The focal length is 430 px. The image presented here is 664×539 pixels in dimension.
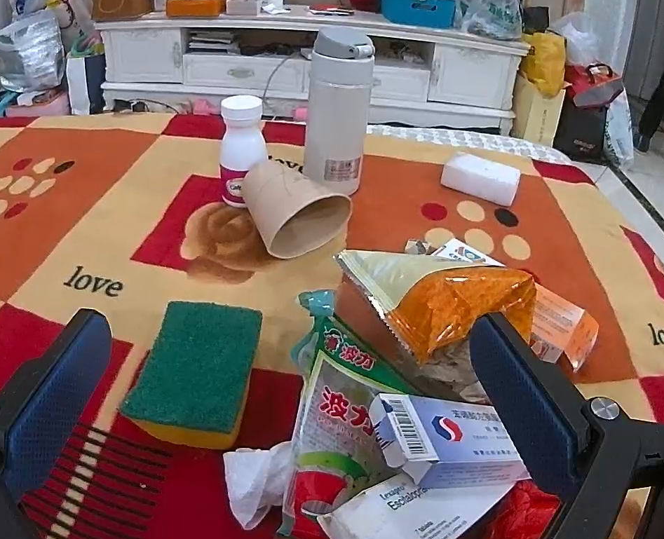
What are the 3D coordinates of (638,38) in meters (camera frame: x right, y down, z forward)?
(2.880, -1.906, 2.775)

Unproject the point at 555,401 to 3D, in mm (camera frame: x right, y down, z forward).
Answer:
(45, 28, 77)

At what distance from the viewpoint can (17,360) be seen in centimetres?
25.1

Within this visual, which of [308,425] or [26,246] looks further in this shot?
[26,246]

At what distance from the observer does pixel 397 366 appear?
0.839ft

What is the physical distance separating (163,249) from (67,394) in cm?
30.2

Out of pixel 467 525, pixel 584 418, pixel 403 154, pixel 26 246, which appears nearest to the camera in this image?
pixel 584 418

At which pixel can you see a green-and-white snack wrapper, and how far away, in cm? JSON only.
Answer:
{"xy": [338, 413], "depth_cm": 21.2}

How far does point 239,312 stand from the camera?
0.946 ft

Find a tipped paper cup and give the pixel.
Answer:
(296, 210)

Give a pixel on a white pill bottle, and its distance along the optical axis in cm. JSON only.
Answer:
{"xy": [241, 147], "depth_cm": 39.4}

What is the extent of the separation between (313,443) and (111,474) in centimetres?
12.4

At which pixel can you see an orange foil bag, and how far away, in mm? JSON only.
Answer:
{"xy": [444, 294], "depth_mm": 228}

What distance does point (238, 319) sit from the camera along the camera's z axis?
0.284 metres

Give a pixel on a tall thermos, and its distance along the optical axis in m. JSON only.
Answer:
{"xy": [338, 109], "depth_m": 0.397}

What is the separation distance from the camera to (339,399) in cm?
22.0

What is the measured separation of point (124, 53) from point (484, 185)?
1801 millimetres

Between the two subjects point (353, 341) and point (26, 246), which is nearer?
point (353, 341)

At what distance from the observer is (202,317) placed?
11.09 inches

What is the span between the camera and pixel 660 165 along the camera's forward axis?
195.7 centimetres

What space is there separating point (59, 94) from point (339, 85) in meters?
1.969

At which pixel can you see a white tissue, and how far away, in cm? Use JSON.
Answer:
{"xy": [254, 476], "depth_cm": 19.6}

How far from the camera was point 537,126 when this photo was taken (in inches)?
68.07
